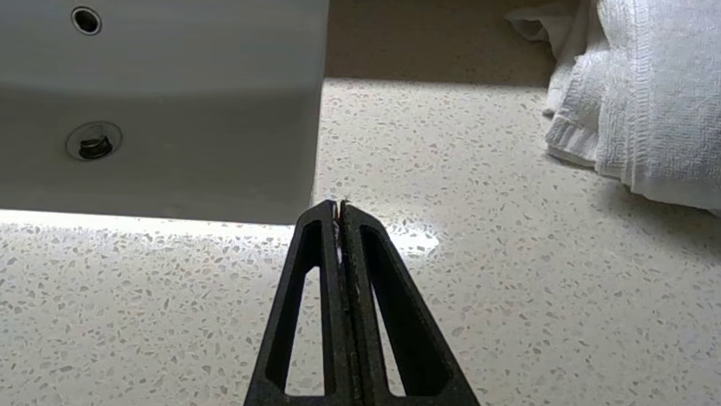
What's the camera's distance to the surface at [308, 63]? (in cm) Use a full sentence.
In this image, the depth of the surface at [308, 63] is roughly 56.2 cm.
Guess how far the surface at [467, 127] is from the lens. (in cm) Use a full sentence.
The surface at [467, 127] has a depth from the camera of 36.2 cm.
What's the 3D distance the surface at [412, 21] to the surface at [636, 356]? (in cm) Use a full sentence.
The vector from the surface at [412, 21] to the surface at [636, 356] has a length of 29.3 cm.
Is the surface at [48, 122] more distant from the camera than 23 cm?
yes
